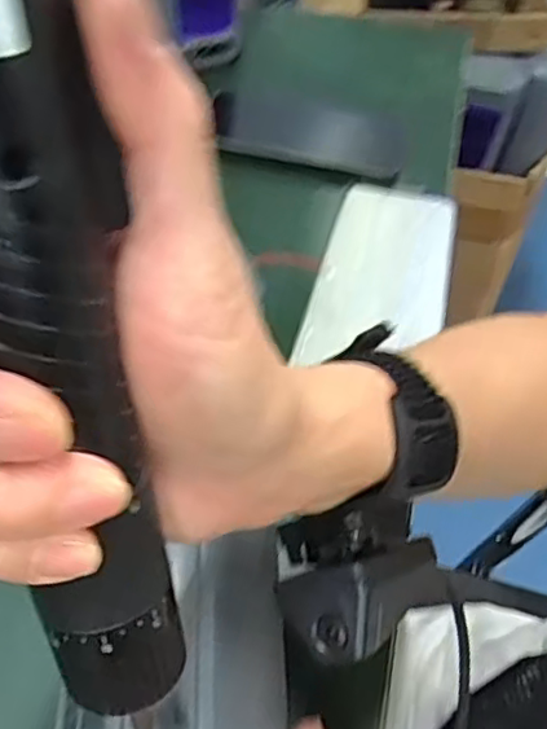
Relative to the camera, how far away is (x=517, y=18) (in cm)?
85.9

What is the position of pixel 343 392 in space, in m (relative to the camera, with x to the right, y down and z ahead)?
(0.018, 0.008, 0.211)

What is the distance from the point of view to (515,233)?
3.233 ft

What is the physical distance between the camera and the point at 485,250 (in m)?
0.993

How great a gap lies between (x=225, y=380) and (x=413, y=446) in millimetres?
102

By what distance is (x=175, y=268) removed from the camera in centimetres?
14.9

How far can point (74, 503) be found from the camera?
0.146 metres

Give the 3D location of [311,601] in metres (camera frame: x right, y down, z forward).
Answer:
(0.011, 0.076, 0.243)

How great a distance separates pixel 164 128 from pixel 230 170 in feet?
1.427

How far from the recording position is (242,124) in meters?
0.615

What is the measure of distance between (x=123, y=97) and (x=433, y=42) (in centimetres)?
70.8

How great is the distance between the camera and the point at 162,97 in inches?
5.46

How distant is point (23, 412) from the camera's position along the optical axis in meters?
0.135

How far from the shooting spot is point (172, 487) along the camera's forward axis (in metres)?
0.186

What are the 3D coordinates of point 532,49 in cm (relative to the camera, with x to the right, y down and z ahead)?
(29.4, -36.4, 89.2)
